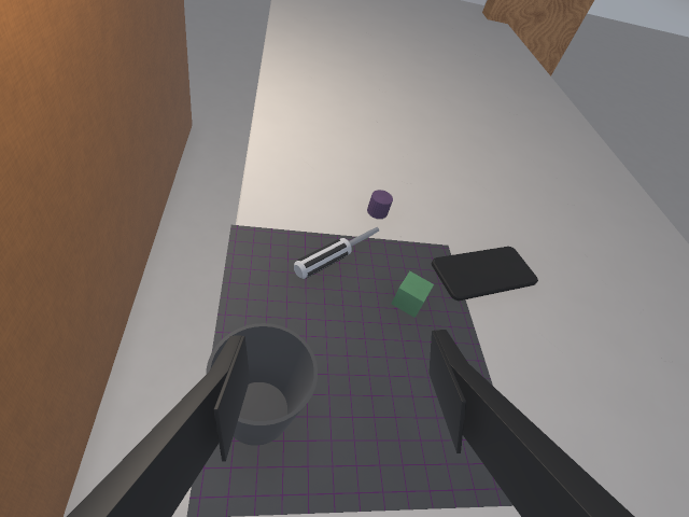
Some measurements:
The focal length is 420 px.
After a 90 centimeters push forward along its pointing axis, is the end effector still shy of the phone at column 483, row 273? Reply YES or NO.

NO

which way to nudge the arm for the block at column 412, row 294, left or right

right

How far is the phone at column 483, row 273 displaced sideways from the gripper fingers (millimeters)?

right: 196 millimeters

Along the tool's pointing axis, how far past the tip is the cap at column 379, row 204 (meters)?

0.426 meters

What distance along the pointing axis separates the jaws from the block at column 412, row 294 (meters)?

0.287 meters

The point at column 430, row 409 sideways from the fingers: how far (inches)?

right: 3.7 inches

